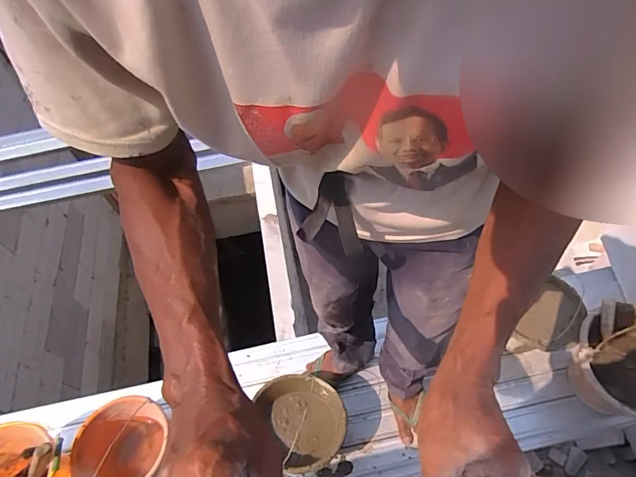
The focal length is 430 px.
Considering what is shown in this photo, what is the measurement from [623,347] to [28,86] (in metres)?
1.387

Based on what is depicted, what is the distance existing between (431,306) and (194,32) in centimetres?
55.4

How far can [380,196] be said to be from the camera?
480 mm

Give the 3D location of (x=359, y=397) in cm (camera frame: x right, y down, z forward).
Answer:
(12.6, 47.6, 123.8)

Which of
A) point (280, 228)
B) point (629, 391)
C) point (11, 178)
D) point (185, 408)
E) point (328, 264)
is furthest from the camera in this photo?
point (11, 178)

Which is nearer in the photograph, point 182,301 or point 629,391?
point 182,301

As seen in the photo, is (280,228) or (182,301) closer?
(182,301)

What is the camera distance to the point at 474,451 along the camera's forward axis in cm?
29.8

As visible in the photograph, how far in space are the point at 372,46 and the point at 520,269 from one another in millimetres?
224

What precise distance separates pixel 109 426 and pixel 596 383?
4.170 feet

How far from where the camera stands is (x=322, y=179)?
0.515 meters

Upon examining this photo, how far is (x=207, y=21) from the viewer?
0.823ft

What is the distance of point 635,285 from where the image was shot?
1.276 meters

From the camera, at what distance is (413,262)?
0.641m

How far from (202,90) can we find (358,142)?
11.9 cm

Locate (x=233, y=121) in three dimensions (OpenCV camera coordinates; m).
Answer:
(-0.062, -0.085, 0.321)

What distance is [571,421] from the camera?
1216 mm

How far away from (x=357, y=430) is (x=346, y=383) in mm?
138

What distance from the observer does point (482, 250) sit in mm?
387

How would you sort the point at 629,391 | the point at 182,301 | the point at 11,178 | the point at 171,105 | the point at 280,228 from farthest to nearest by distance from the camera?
the point at 11,178
the point at 280,228
the point at 629,391
the point at 182,301
the point at 171,105

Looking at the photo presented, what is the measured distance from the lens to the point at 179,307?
0.359m

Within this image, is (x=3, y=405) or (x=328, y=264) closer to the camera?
(x=328, y=264)

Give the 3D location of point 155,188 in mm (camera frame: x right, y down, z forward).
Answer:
(-148, -44, 395)
